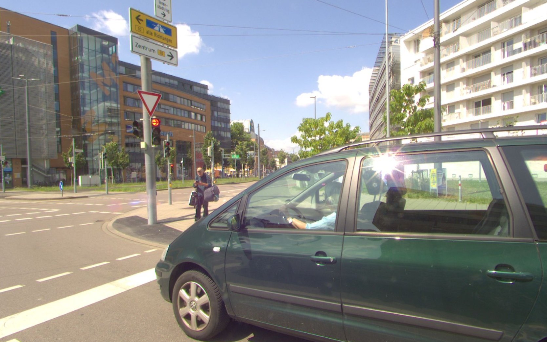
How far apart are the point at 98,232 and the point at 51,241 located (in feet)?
4.52

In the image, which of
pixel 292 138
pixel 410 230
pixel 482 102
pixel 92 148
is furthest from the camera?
pixel 92 148

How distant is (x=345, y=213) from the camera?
2.27 metres

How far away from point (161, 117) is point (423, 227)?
29.1ft

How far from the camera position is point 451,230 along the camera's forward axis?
3.30 meters

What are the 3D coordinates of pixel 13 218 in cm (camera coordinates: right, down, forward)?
(-940, 166, 1166)

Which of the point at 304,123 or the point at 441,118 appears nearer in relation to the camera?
the point at 441,118

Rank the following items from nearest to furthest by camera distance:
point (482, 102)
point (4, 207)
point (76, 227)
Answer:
point (76, 227), point (4, 207), point (482, 102)

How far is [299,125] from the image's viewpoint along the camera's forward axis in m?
26.4

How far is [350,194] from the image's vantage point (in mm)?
2295

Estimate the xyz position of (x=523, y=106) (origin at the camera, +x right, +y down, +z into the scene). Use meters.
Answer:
(26.26, -6.51, 34.01)

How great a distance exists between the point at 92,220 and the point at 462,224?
11751mm

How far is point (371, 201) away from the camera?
2.40 meters

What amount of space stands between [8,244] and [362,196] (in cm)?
865

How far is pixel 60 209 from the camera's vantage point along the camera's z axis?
1464cm

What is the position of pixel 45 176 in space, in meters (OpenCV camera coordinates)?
(-40.10, 0.91, 56.85)

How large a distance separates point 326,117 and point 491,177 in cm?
2429

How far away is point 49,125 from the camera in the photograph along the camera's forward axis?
58.8 metres

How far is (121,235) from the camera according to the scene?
28.2ft

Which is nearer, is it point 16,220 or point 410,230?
point 410,230

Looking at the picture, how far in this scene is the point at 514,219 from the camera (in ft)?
6.36

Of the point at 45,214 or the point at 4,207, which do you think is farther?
the point at 4,207

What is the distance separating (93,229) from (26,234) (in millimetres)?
1602
